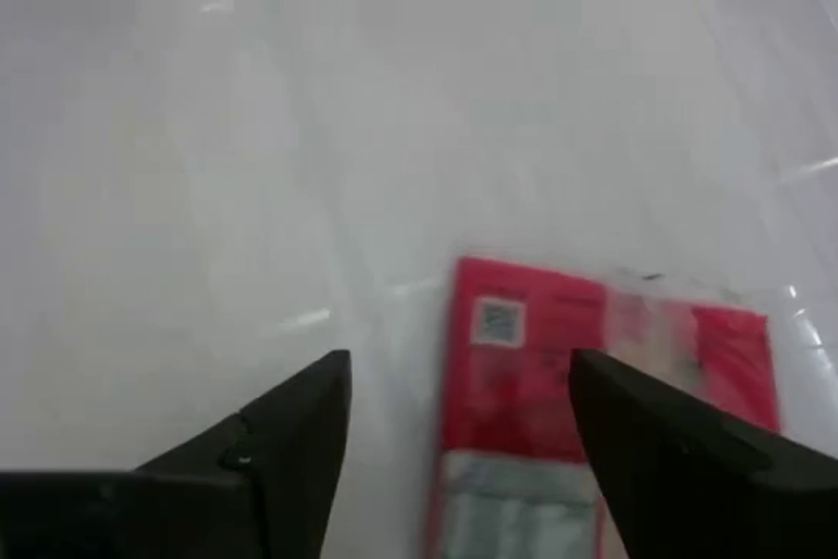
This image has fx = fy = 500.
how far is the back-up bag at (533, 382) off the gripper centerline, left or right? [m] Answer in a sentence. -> The TCP must translate sideways to align with the back-up bag at (533, 382), by 0.019 metres right.
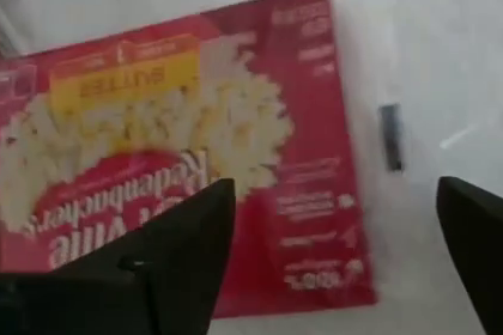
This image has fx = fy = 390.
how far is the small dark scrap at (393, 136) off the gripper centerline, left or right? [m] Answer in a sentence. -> The TCP must translate sideways to align with the small dark scrap at (393, 136), by 0.021 metres right.
